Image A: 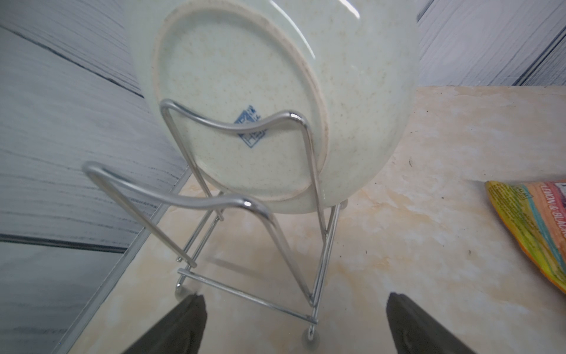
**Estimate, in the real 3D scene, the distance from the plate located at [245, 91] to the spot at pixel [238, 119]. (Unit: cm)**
Around 1.5 centimeters.

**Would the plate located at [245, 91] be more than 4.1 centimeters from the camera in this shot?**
Yes.

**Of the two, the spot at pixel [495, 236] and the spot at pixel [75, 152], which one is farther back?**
The spot at pixel [75, 152] is more distant.

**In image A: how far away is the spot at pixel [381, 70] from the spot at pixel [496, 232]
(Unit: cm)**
Somewhere around 19.0 centimeters.

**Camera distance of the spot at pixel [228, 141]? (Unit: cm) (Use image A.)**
11.8 centimeters.

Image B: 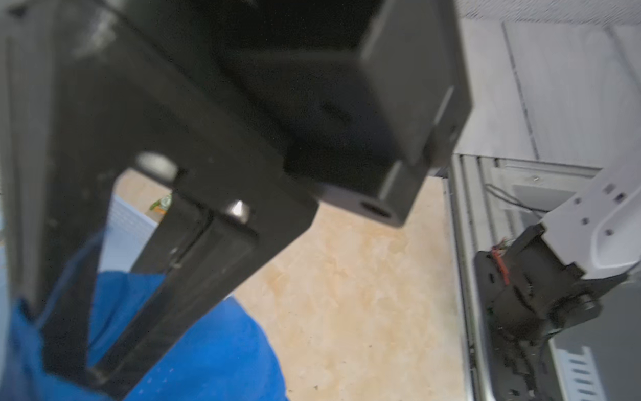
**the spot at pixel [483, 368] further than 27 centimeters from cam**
Yes.

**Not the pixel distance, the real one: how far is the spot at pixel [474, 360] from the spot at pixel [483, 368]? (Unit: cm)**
It comes to 1.4 centimeters.

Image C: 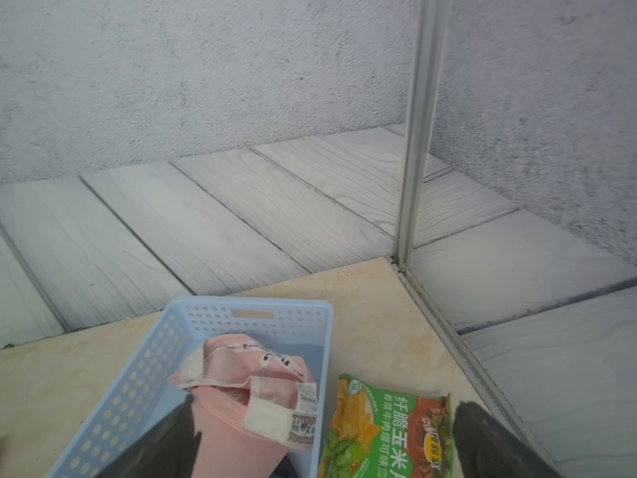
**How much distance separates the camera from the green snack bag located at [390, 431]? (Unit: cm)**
Roughly 27.0 centimeters from the viewpoint.

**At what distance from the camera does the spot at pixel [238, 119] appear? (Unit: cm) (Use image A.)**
Roughly 10.5 centimeters.

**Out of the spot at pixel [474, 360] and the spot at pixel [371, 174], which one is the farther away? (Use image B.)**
The spot at pixel [474, 360] is further away.

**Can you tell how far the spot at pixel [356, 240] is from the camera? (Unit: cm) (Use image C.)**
Somewhere near 51.2 centimeters.

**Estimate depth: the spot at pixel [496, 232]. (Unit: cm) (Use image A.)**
Approximately 17.4 centimeters.

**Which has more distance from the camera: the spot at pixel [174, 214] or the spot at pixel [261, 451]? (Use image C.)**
The spot at pixel [174, 214].

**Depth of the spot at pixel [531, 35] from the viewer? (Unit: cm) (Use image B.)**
Looks like 72.7 centimeters.

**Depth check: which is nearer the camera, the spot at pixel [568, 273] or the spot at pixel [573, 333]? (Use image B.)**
The spot at pixel [568, 273] is closest.

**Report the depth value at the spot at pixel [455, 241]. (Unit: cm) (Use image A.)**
17.3 centimeters.

